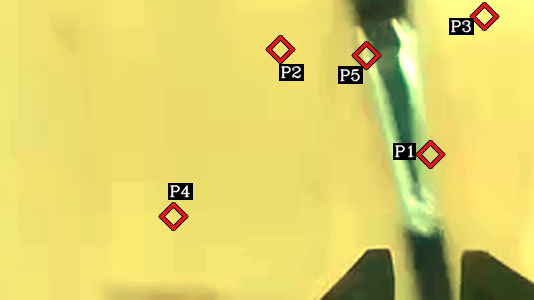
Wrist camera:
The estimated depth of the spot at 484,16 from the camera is 0.12 metres.
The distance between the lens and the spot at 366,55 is 0.12 metres.
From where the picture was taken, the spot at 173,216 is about 0.13 metres away.
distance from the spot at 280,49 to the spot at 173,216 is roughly 0.04 metres
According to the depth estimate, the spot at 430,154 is 0.13 metres from the camera.
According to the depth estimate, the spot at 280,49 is 0.12 metres from the camera.
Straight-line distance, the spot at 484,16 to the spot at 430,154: 0.03 metres.
